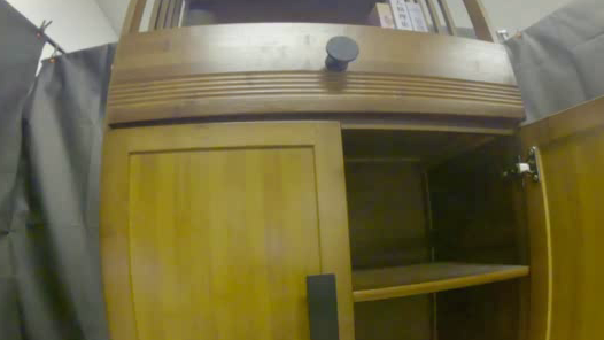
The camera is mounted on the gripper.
What's the depth to the surface at (588, 211) in cm? Use a full sentence.
The estimated depth of the surface at (588, 211) from the camera is 39.9 cm.
How far into the scene is the cabinet at (312, 89), counting from the camera in cm? Use a full sentence.
From where the picture was taken, the cabinet at (312, 89) is about 44.9 cm away.
how far away is the surface at (245, 187) from the camera in this shot
[cm] Use a full sentence.
The distance between the lens and the surface at (245, 187) is 40.5 cm.
Find the distance between the surface at (588, 211) and the surface at (347, 122). [cm] Use a full sentence.
The direct distance between the surface at (588, 211) and the surface at (347, 122) works out to 37.0 cm.
